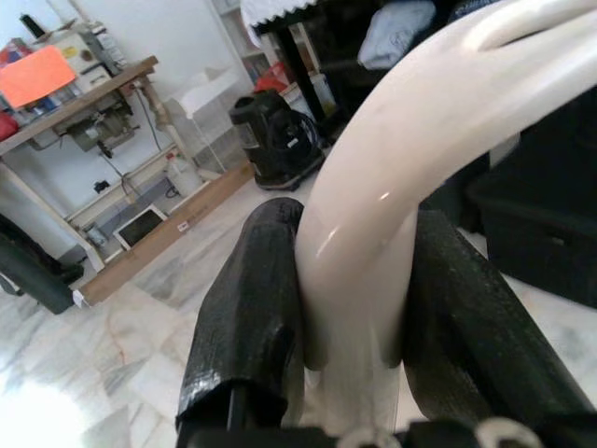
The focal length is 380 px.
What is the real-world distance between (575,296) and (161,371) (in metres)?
1.11

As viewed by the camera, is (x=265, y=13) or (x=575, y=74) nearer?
(x=575, y=74)

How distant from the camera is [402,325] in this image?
0.07 meters

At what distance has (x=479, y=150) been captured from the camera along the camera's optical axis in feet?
0.21

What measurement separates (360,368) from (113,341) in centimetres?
150.8

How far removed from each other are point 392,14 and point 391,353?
1.22 m

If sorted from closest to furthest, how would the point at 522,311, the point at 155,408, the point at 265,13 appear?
the point at 522,311 → the point at 155,408 → the point at 265,13

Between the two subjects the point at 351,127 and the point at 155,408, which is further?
the point at 155,408

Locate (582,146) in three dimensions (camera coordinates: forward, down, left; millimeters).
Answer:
(846, -161, -638)

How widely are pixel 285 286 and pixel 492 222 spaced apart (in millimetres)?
926

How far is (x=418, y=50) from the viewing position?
0.232 feet

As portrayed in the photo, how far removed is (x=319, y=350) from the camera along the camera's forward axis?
0.07m

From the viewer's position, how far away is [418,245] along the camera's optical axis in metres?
0.07

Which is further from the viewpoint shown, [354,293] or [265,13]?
[265,13]

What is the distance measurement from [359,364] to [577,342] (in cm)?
93.6

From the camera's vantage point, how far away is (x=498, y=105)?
6.1 centimetres

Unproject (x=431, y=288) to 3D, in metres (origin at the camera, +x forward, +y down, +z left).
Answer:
(0.061, 0.012, -0.022)

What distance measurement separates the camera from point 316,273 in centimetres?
6.1

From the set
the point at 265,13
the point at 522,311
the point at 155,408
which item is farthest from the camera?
the point at 265,13

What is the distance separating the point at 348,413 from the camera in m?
0.08

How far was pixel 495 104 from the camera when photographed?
61 millimetres

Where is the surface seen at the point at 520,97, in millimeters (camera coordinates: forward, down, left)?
(60, -19, -36)
